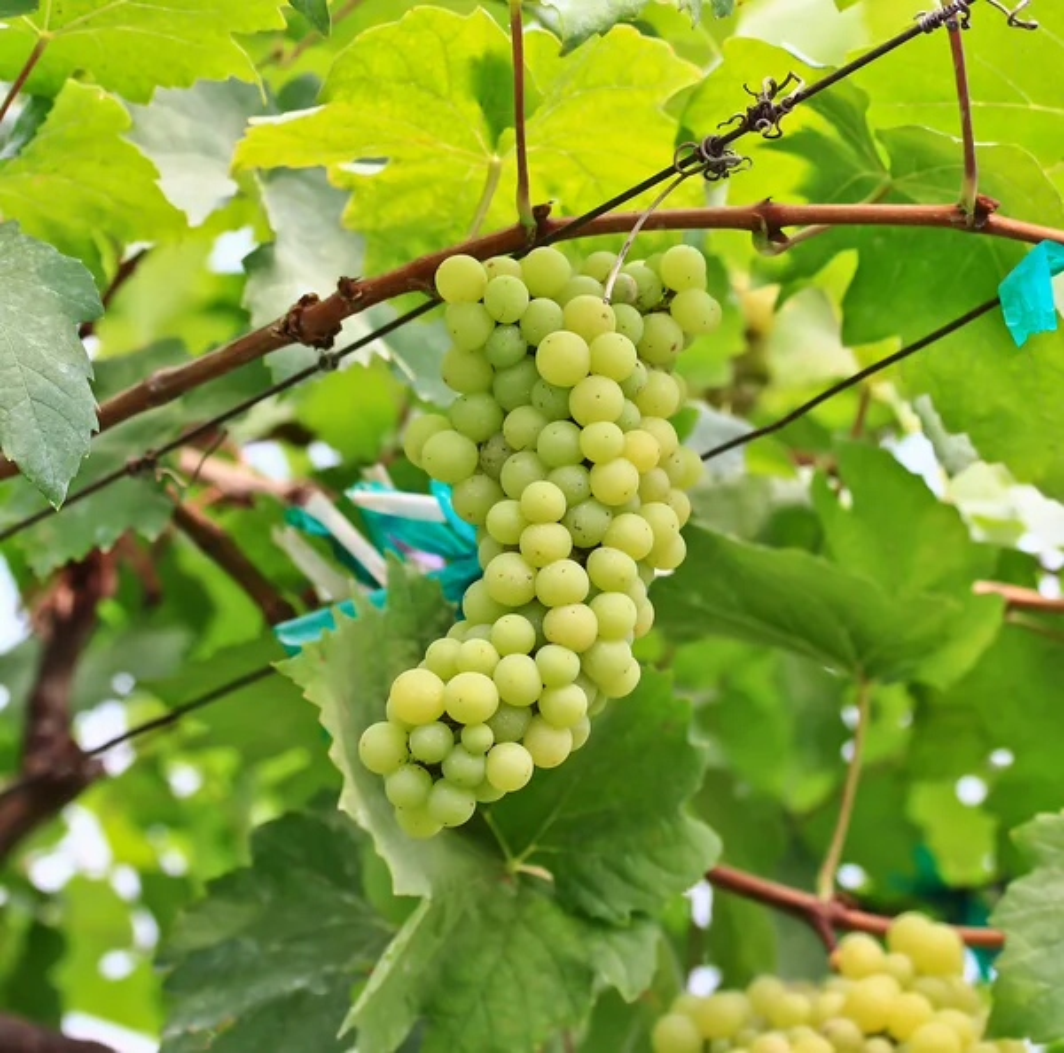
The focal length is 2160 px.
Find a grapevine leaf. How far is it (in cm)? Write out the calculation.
Position in the image: (800, 607)
Edge pixels: (662, 582), (942, 639)
Size in the image = sqrt((942 - 662)^2 + (639 - 582)^2) = 286 px
True size: about 11.8 cm
Distance from the camera = focal length * true size / size in the image = 2160 * 11.8 / 286 = 89.1 cm
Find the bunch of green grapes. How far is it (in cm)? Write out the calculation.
Position in the image: (547, 516)
Edge pixels: (467, 819), (610, 256)
Size in the image = sqrt((610 - 467)^2 + (819 - 256)^2) = 581 px
True size: about 18.5 cm
Distance from the camera = focal length * true size / size in the image = 2160 * 18.5 / 581 = 68.8 cm
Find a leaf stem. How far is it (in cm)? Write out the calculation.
Position in the image: (846, 795)
Edge pixels: (825, 901), (869, 681)
Size in the image = sqrt((869 - 825)^2 + (901 - 681)^2) = 224 px
True size: about 9.2 cm
Distance from the camera = focal length * true size / size in the image = 2160 * 9.2 / 224 = 88.7 cm
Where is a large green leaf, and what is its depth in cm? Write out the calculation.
Position in the image: (469, 124)
Edge pixels: (238, 156), (696, 75)
Size in the image = sqrt((696 - 238)^2 + (156 - 75)^2) = 465 px
True size: about 16.6 cm
Distance from the camera = focal length * true size / size in the image = 2160 * 16.6 / 465 = 77.1 cm
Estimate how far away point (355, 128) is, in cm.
76.4
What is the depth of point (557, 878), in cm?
79.5
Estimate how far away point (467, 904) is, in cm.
76.3
